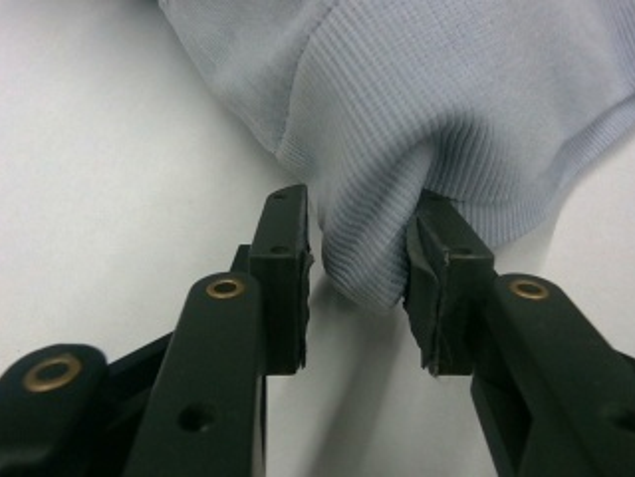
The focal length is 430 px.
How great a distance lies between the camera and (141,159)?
5.54 inches

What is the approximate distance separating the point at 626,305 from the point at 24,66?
0.706ft

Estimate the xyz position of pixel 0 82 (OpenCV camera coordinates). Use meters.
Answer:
(-0.116, -0.057, 0.158)

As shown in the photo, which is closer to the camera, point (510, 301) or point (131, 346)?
point (510, 301)

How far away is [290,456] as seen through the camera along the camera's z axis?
101 mm

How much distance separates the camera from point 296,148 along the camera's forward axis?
0.107 meters

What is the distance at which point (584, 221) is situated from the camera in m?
0.127

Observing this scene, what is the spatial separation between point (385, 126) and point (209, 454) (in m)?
0.067

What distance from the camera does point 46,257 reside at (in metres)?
0.126

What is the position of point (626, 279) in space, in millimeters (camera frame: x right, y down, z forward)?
(86, 11, 118)

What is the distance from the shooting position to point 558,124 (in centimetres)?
11.6

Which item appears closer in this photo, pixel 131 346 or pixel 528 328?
pixel 528 328

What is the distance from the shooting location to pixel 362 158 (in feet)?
0.293

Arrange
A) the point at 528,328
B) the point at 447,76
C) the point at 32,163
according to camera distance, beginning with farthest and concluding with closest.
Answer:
the point at 32,163
the point at 447,76
the point at 528,328

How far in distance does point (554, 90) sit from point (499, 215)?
0.038 metres

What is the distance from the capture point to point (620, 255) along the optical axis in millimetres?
121

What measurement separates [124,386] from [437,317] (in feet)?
0.176

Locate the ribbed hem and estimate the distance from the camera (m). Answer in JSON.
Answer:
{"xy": [364, 247], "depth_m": 0.096}
